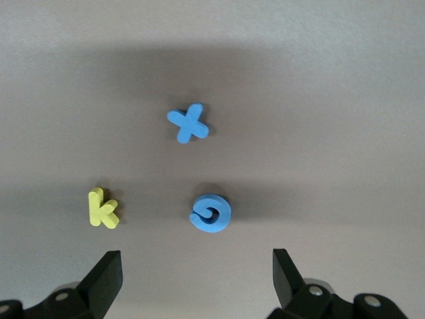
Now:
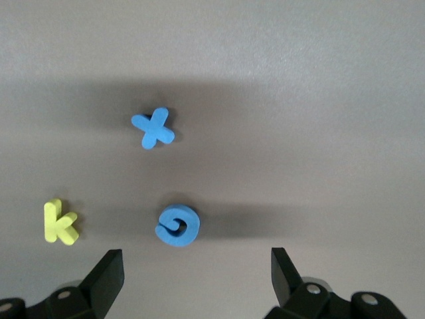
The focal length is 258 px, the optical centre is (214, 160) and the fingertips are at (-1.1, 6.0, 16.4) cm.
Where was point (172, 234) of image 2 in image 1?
[205, 222]
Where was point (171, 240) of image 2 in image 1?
[205, 226]
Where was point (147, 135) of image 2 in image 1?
[182, 130]
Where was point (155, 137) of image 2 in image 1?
[190, 132]
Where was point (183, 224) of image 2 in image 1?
[216, 212]
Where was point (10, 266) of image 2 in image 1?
[61, 244]
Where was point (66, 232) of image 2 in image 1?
[108, 218]
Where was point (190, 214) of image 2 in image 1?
[222, 203]
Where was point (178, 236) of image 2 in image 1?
[211, 223]
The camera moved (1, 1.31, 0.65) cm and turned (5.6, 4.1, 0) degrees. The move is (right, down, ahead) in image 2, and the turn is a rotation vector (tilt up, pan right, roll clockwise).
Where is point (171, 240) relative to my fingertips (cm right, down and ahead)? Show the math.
Match in image 1: (205, 226)
Lens distortion: small
Corrected for the turn = (205, 226) rotated by (-5.6, -4.1, 0) degrees = (186, 254)
Shift in x = 186 − 171 = 15 px
Pixels from centre = 186 − 214 = -28 px
Depth = (focal length × move right − pixels from centre × move ahead) ÷ shift = (258 × 1 − (-28) × 0.65) ÷ 15 = (258 − (-18.2)) ÷ 15 = 276.2 ÷ 15 = 18.4 cm
Right of the camera = (x − centre x) × depth ÷ focal length = (171 − 214) × 18.4 ÷ 258 = -3.1 cm
Down from the camera = (y − centre y) × depth ÷ focal length = (240 − 160) × 18.4 ÷ 258 = 5.7 cm
Offset = (right, down, depth) − fingertips = (-3.1, 5.7, 18.4) − (-1.1, 6.0, 16.4) = (-2.0, -0.3, 2.0) cm
Between the fingers? no
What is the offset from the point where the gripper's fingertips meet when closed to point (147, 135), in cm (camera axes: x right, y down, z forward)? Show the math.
Match in image 1: (182, 130)
Lens distortion: small
Corrected for the turn = (182, 130) rotated by (-5.6, -4.1, 0) degrees = (163, 155)
Shift in y = 155 − 135 = 20 px
Pixels from centre = 155 − 160 = -5 px
Depth = (focal length × move down − pixels from centre × move ahead) ÷ shift = (258 × 1.31 − (-5) × 0.65) ÷ 20 = (337.98 − (-3.25)) ÷ 20 = 341.23 ÷ 20 = 17.1 cm
Right of the camera = (x − centre x) × depth ÷ focal length = (147 − 214) × 17.1 ÷ 258 = -4.4 cm
Down from the camera = (y − centre y) × depth ÷ focal length = (135 − 160) × 17.1 ÷ 258 = -1.7 cm
Offset = (right, down, depth) − fingertips = (-4.4, -1.7, 17.1) − (-1.1, 6.0, 16.4) = (-3.3, -7.7, 0.7) cm
Between the fingers? no
